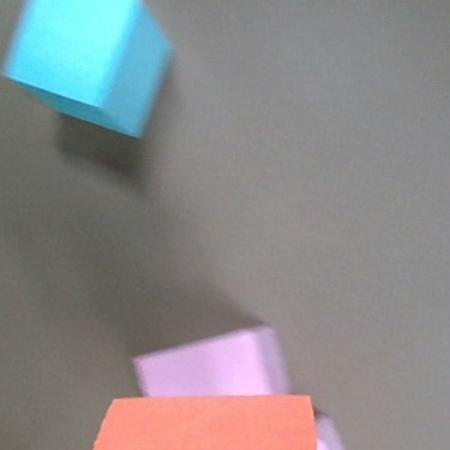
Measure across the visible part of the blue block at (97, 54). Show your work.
Real span ~ 8.6 cm
Endpoints: (17, 27), (162, 76)
Apparent span = sqrt((162 - 17)**2 + (76 - 27)**2) = 153 px
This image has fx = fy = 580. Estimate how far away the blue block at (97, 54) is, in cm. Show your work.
Distance from the camera = focal length * real span / apparent span = 580 * 8.6 / 153 = 32.6 cm
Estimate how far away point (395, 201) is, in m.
0.331
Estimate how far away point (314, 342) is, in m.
0.339
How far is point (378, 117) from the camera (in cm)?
33.4
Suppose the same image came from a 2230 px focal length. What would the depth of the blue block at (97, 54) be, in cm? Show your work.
Distance from the camera = focal length * real span / apparent span = 2230 * 8.6 / 153 = 125.3 cm
